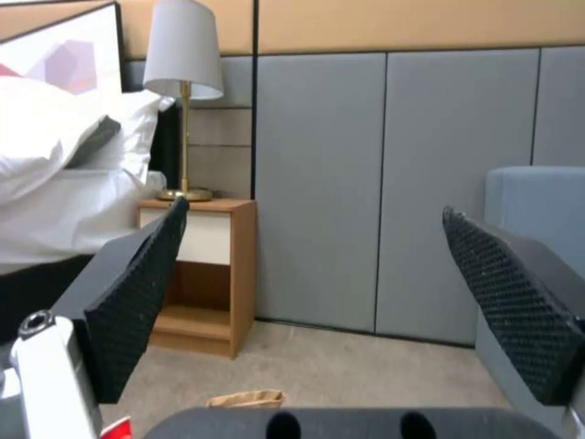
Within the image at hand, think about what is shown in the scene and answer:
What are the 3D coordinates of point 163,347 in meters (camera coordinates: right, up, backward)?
(-0.503, -0.372, -1.141)

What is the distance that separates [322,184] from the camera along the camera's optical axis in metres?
1.282

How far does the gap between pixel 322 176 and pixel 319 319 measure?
1.597 ft

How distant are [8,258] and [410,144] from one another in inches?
51.32

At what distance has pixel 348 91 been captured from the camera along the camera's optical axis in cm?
123.4

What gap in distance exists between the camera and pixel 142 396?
89.3 cm

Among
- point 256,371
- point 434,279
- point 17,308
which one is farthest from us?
point 434,279

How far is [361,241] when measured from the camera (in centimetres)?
127.8

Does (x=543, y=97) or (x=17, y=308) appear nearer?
(x=17, y=308)

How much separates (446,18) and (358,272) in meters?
0.848

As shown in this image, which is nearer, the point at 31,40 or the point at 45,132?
the point at 45,132

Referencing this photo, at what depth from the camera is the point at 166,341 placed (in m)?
1.159

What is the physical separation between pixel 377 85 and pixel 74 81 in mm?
1377

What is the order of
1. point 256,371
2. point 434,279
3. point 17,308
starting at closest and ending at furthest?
1. point 17,308
2. point 256,371
3. point 434,279

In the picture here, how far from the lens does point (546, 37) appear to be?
1114 mm

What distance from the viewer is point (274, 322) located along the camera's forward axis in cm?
138.9

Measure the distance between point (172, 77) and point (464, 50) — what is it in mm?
1123

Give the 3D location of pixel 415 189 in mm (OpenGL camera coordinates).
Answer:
(504, 94, -1219)

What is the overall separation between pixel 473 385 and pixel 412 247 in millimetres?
428

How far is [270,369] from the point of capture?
1.053 metres

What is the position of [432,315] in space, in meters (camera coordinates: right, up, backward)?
(0.593, -0.307, -1.262)

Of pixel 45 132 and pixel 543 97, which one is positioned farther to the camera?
pixel 543 97

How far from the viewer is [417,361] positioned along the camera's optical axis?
1.142 meters
